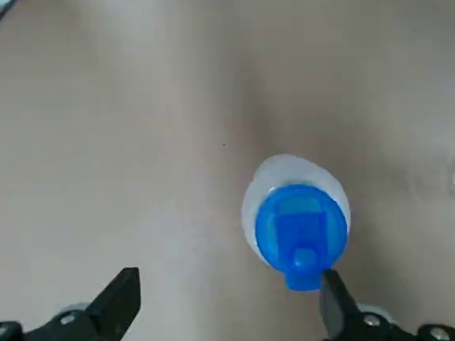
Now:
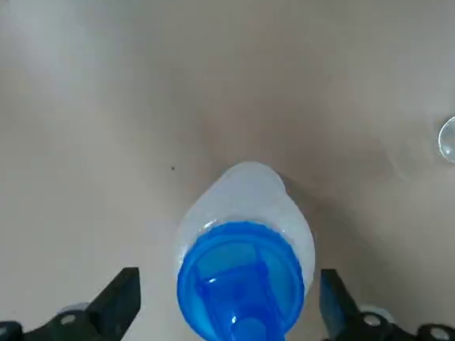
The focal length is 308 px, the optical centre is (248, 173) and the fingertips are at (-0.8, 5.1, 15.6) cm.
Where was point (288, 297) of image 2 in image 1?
[336, 239]
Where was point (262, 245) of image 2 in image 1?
[324, 202]
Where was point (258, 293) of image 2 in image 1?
[315, 232]
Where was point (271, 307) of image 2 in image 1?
[323, 244]
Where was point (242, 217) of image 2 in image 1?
[309, 184]
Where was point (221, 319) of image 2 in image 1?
[286, 247]
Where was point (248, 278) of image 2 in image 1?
[310, 224]
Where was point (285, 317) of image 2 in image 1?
[331, 253]
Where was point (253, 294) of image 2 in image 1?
[312, 233]
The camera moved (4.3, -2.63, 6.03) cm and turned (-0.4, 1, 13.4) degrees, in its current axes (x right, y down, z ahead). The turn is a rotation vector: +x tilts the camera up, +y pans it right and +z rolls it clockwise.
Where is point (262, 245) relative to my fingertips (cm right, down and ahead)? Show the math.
In image 1: (324, 202)
Lens distortion: small
Corrected for the turn = (324, 202) rotated by (0.4, -1, -13.4) degrees = (323, 182)
Disparity in y = 182 - 245 = -63 px
Pixels from centre = 182 - 173 = 9 px
Depth = (focal length · move down - pixels from centre · move ahead) / disparity = (308 · (-2.63) - 9 · 6.03) / (-63) = (-810.04 - 54.27) / (-63) = -864.31 / (-63) = 13.7 cm
Right of the camera = (x - centre x) · depth / focal length = (262 - 248) · 13.7 / 308 = 0.6 cm
Down from the camera = (y - centre y) · depth / focal length = (245 - 173) · 13.7 / 308 = 3.2 cm
From the fingertips = (right, down, depth) - fingertips = (0.6, 3.2, 13.7) - (-0.8, 5.1, 15.6) = (1.4, -1.9, -1.9) cm
Between the fingers? no
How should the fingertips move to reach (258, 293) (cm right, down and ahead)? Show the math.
In image 1: (315, 232)
Lens distortion: small
Corrected for the turn = (315, 232) rotated by (0.4, -1, -13.4) degrees = (321, 213)
Disparity in y = 213 - 293 = -80 px
Pixels from centre = 213 - 173 = 40 px
Depth = (focal length · move down - pixels from centre · move ahead) / disparity = (308 · (-2.63) - 40 · 6.03) / (-80) = (-810.04 - 241.2) / (-80) = -1051.24 / (-80) = 13.1 cm
Right of the camera = (x - centre x) · depth / focal length = (258 - 248) · 13.1 / 308 = 0.4 cm
Down from the camera = (y - centre y) · depth / focal length = (293 - 173) · 13.1 / 308 = 5.1 cm
From the fingertips = (right, down, depth) - fingertips = (0.4, 5.1, 13.1) - (-0.8, 5.1, 15.6) = (1.2, 0.0, -2.5) cm
Between the fingers? yes
